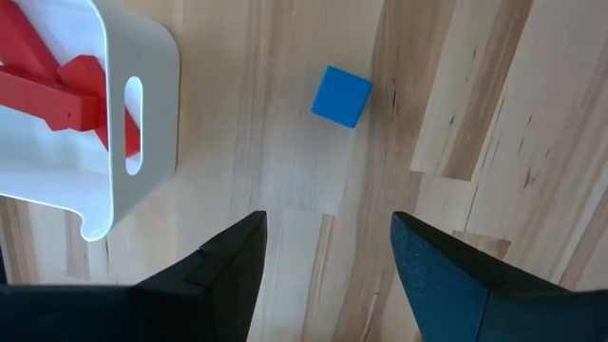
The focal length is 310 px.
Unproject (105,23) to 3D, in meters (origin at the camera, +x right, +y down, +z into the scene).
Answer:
(-0.094, -0.071, 0.143)

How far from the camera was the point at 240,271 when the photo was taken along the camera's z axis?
72mm

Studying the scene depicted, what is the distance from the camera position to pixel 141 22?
0.595ft

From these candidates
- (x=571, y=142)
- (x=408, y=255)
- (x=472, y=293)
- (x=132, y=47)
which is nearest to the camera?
(x=472, y=293)

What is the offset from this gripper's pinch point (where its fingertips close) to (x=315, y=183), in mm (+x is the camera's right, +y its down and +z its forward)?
(-3, -11, 130)

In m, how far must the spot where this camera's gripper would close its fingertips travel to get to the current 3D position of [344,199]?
0.132

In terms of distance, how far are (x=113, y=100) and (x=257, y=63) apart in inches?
3.89

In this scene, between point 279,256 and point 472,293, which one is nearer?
point 472,293

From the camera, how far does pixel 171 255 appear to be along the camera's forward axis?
277 mm

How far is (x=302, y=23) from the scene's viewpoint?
0.678 ft

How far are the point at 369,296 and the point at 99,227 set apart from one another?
0.209 m

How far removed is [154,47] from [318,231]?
0.174 m

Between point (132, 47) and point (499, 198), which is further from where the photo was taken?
point (499, 198)

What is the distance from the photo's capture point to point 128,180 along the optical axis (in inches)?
7.21

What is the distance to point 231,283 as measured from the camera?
66mm

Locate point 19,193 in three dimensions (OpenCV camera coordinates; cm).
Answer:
(-20.1, 1.4, 21.3)

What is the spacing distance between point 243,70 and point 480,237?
0.217 meters

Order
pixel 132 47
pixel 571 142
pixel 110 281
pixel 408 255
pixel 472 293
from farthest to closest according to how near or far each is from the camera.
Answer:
pixel 110 281 → pixel 571 142 → pixel 132 47 → pixel 408 255 → pixel 472 293

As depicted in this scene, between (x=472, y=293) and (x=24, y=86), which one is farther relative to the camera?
(x=24, y=86)

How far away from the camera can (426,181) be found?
228 millimetres

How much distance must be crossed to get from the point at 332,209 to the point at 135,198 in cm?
14.0

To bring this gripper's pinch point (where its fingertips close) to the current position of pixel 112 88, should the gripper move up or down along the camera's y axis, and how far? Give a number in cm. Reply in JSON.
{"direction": "up", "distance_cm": 6.2}

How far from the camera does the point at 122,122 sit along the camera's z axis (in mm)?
164

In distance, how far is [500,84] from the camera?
20.1 centimetres

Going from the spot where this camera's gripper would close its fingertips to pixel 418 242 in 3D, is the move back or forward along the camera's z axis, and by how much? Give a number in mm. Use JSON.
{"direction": "back", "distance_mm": 23}

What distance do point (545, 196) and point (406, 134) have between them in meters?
0.110

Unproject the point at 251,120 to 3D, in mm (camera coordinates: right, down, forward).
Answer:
(-41, -40, 231)
